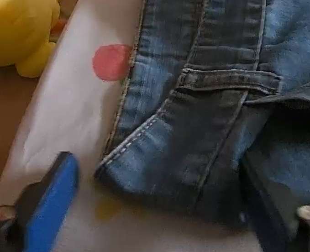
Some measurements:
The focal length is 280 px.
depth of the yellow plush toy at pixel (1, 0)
About 32.3 cm
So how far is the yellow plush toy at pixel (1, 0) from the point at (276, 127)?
About 38.1 cm
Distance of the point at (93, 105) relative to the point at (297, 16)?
About 14.6 cm
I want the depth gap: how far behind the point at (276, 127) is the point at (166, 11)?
About 5.5 cm
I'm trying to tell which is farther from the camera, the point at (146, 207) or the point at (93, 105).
The point at (93, 105)
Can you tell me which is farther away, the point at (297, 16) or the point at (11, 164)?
The point at (297, 16)
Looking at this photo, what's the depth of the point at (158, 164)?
About 12.2 cm
